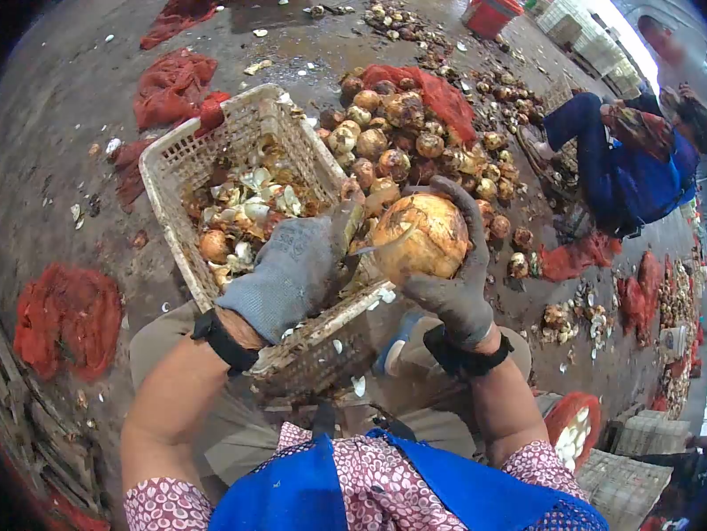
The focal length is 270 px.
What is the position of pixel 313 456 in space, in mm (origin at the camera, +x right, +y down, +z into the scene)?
(-43, 195, 226)

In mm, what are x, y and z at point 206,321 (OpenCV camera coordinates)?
(-130, 49, 211)

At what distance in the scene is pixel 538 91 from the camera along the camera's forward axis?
1.028m

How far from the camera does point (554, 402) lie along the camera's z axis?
536 mm

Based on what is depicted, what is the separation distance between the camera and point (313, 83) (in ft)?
2.689

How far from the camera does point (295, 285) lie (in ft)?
0.741

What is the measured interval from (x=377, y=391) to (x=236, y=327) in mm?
612

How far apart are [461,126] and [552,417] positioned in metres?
0.923

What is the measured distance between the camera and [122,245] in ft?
1.986

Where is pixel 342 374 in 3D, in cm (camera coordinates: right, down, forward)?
(-3.2, 29.9, 70.3)

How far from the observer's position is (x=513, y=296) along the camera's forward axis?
0.854 metres

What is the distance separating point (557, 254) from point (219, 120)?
49.80 inches

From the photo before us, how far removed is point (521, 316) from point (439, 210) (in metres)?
0.874

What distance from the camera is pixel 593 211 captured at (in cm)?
97.4

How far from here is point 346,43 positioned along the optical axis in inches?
34.92

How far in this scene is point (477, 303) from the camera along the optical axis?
236mm

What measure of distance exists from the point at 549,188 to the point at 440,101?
67.5cm

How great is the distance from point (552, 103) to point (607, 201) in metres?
0.611
